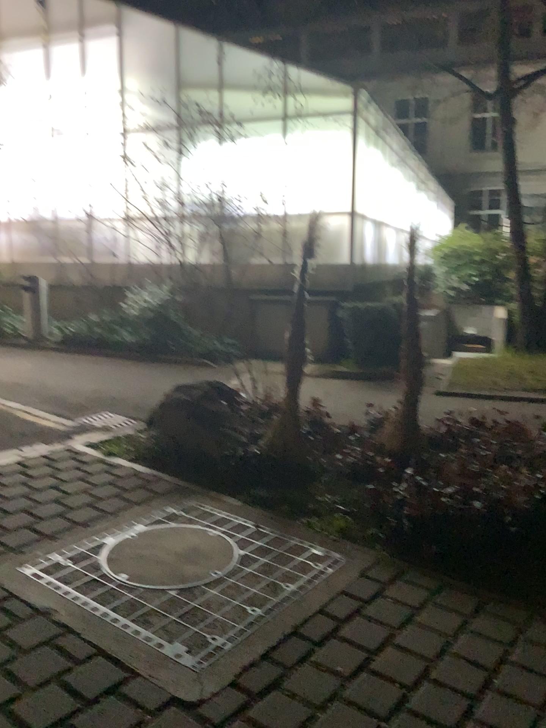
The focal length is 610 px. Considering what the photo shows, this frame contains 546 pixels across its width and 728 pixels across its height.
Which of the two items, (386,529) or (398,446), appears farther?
(398,446)

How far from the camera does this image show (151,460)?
168 inches

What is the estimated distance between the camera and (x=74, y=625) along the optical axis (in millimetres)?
2418

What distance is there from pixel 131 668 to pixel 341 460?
2.31 m

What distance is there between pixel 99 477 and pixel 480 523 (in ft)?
7.86

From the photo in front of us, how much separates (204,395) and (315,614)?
2.21 m

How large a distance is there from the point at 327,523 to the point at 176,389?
5.59ft

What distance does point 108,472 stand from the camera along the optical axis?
412 cm

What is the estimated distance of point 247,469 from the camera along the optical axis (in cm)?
418

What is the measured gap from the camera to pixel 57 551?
302cm

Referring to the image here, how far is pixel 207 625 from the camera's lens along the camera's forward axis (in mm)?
2459

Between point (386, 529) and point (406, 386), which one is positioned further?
point (406, 386)

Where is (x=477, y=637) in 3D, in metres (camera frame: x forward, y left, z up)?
(2.48, -0.84, -1.15)

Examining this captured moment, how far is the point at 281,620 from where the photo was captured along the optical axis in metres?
2.54

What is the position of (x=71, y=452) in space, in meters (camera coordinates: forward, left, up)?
(4.42, 1.46, -0.70)

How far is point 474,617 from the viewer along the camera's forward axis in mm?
2623

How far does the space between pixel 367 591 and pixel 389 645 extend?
1.31 ft

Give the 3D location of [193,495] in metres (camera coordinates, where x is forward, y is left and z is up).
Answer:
(3.83, 0.50, -0.88)

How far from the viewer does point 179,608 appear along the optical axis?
2568 millimetres

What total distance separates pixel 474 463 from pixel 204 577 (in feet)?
5.17
